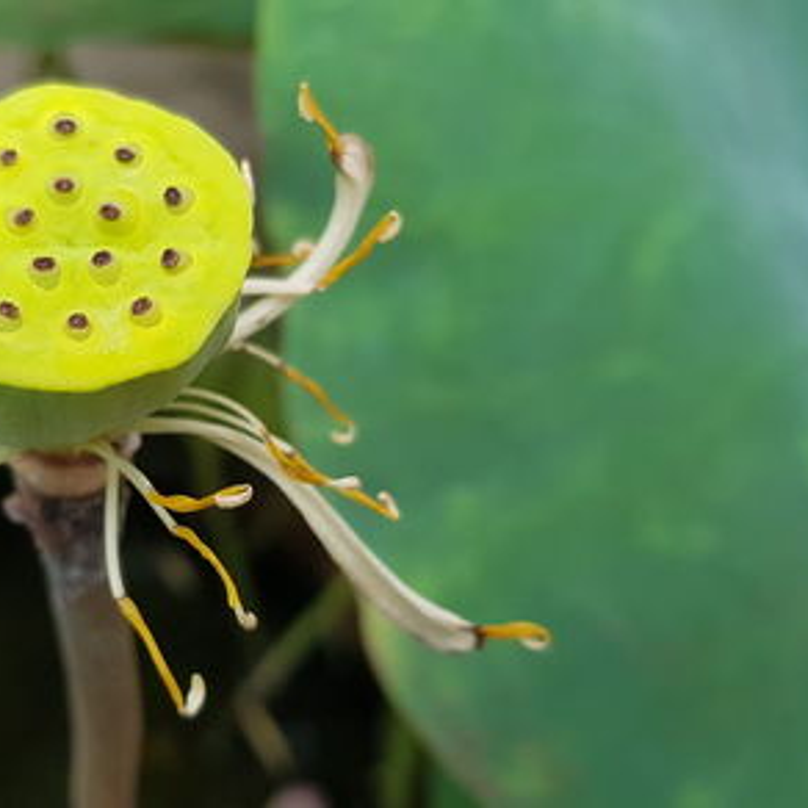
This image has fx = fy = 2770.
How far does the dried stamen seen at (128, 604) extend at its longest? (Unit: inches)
1.0 inches.

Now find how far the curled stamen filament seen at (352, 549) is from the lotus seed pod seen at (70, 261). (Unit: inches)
1.5 inches.

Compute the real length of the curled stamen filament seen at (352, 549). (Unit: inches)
1.6 inches.

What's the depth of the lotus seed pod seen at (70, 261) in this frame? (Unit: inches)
9.1 inches.

